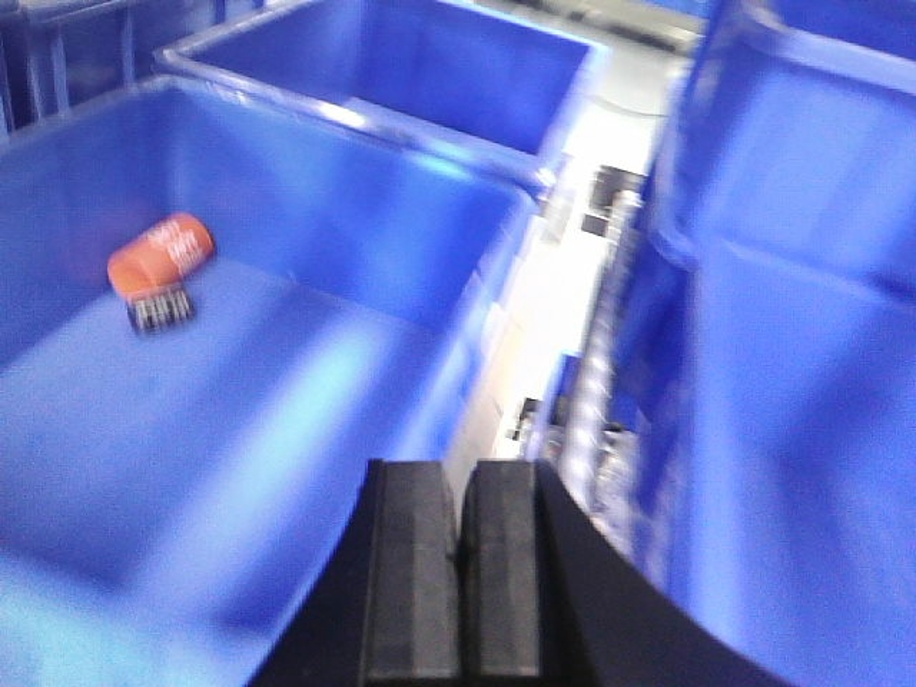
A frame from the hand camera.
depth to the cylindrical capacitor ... 58 centimetres.
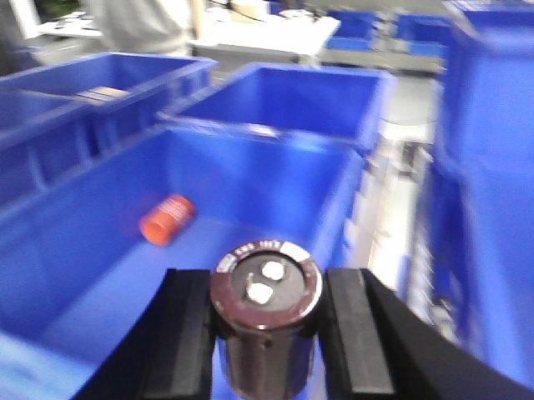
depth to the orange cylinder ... 63 centimetres.
